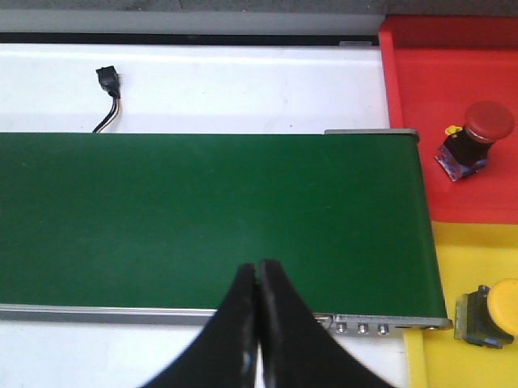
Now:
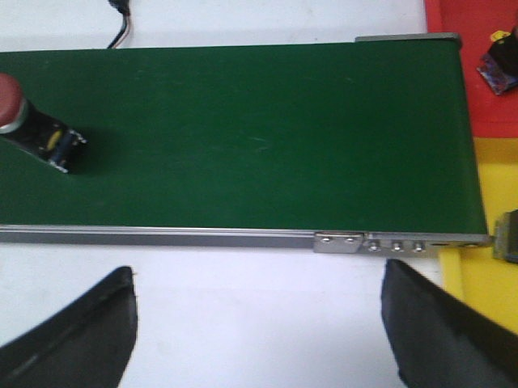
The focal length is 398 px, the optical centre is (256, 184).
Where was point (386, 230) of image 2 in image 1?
[352, 313]
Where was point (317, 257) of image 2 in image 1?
hidden
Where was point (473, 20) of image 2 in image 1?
[429, 114]
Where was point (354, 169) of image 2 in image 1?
[323, 252]
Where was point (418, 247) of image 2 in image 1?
[383, 330]
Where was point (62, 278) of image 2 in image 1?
[32, 355]
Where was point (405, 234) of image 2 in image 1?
[369, 317]
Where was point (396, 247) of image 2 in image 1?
[362, 330]
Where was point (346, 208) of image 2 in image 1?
[315, 290]
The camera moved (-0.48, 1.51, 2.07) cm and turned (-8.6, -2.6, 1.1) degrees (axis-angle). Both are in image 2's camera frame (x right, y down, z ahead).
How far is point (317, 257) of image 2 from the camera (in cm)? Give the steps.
In image 1: hidden, so can't triangulate
Depth by eye ≈ 33.0 cm
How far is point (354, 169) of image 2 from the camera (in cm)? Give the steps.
In image 1: (323, 252)
Lens distortion: small
Without the rotation = (323, 252) rotated by (8.6, 2.6, -1.1) degrees = (341, 190)
Disparity in y = 190 − 169 = 21 px
Pixels from centre = 190 − 184 = 6 px
Depth = (focal length × move down − pixels from centre × move ahead) ÷ disparity = (398 × 1.51 − 6 × 2.07) ÷ 21 = (600.98 − 12.42) ÷ 21 = 588.56 ÷ 21 = 28.0 cm
